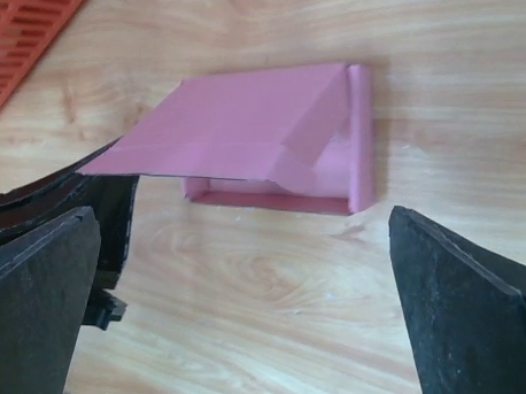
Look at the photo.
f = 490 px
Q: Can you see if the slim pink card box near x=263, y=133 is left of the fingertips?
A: nope
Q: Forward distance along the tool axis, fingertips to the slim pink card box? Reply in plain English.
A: 7.5 cm or so.
